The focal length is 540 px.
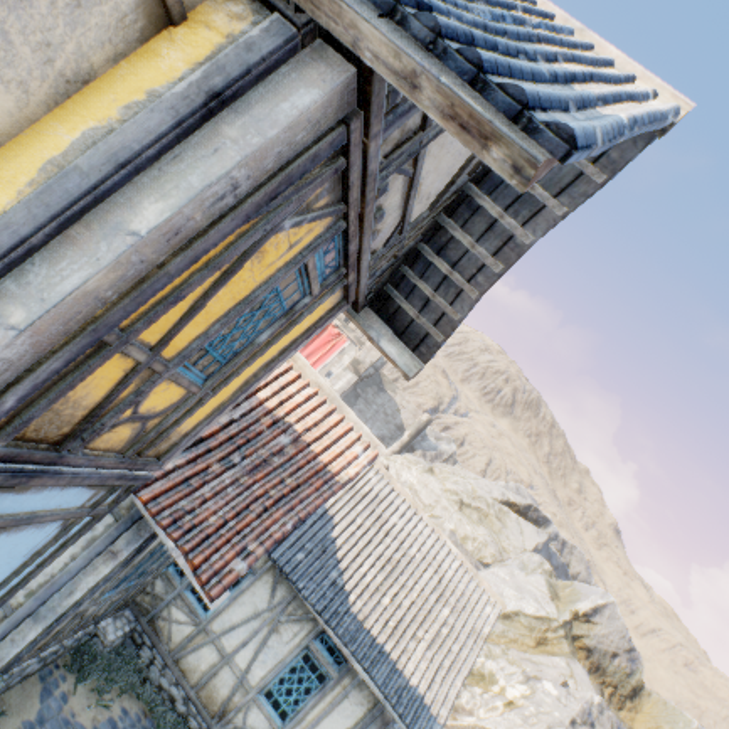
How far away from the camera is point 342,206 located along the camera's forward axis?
4.00 m

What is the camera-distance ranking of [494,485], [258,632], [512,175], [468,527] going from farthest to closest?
[494,485], [468,527], [258,632], [512,175]

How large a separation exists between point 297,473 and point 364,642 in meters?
4.74

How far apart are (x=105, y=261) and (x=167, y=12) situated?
139cm

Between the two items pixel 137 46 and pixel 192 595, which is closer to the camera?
pixel 137 46

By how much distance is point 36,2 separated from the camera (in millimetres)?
2102

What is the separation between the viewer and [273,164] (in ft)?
9.49

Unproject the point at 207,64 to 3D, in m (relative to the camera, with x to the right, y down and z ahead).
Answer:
(-0.82, -1.58, 2.61)

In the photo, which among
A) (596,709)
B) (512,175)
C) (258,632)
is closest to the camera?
(512,175)

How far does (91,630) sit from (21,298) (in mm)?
9437

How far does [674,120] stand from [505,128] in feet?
12.1

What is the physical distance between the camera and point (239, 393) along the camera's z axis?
5941mm

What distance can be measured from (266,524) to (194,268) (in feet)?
17.8

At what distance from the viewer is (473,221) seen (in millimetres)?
6045

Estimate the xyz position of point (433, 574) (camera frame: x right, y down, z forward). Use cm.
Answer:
(148, 473, 1313)

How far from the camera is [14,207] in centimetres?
242

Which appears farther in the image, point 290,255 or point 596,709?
point 596,709

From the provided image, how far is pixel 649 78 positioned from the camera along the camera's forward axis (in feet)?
16.6

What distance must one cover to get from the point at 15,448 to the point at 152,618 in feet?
32.1

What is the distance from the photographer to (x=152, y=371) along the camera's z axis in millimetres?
3880

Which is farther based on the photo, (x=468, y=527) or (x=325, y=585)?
(x=468, y=527)

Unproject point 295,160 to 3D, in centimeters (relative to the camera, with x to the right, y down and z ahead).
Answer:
(-41, -118, 299)

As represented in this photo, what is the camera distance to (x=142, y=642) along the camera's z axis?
11.1 metres
